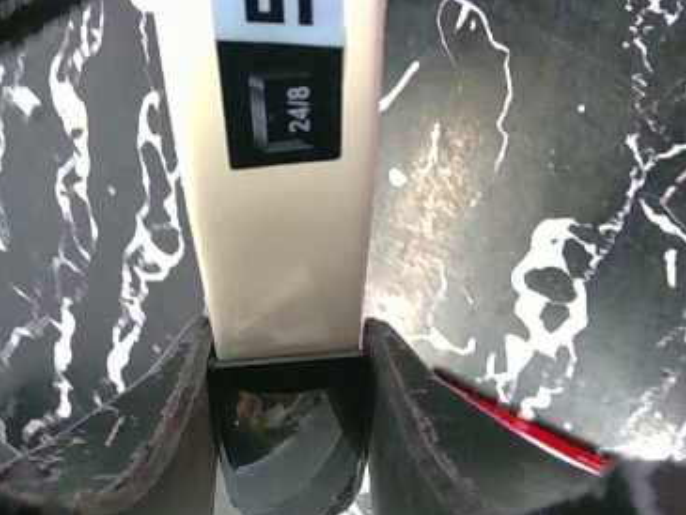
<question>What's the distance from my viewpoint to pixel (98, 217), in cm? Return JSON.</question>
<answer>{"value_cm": 31.9}</answer>
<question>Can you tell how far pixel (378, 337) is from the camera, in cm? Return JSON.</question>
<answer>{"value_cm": 12.7}</answer>
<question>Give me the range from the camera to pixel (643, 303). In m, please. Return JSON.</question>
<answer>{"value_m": 0.228}</answer>
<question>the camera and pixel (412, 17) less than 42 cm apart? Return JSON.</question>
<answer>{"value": true}</answer>
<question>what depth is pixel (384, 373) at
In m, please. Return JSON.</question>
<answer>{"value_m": 0.112}</answer>
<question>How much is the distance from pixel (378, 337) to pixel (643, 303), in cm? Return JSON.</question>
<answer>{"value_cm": 13.2}</answer>
